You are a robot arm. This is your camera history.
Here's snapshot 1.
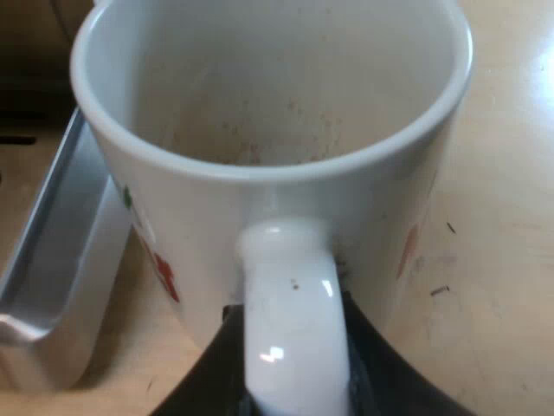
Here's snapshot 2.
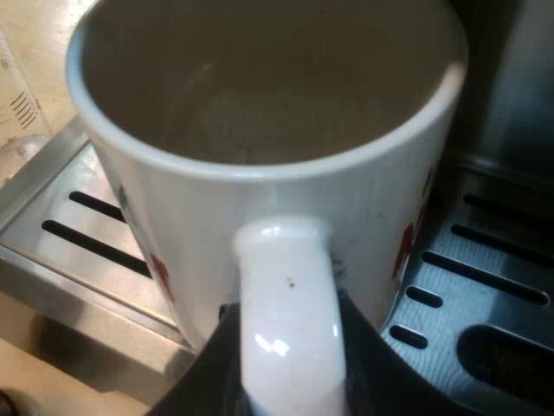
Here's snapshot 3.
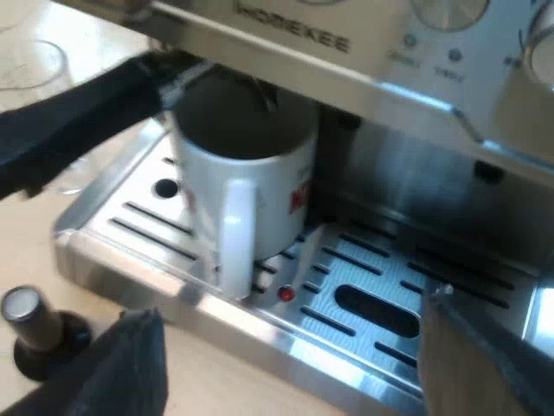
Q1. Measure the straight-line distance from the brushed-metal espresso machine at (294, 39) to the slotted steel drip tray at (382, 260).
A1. ~212 millimeters

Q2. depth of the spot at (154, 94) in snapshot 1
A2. ~142 millimeters

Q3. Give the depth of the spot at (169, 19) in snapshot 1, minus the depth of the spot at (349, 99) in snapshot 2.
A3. -26 millimeters

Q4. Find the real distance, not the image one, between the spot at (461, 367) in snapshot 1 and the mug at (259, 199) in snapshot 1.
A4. ~184 millimeters

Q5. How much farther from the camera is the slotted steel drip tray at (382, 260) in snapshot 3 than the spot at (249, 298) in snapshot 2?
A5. 262 millimeters

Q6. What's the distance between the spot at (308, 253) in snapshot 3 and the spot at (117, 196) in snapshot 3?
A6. ~139 millimeters

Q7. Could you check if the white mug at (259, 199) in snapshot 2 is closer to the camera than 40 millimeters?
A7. nope

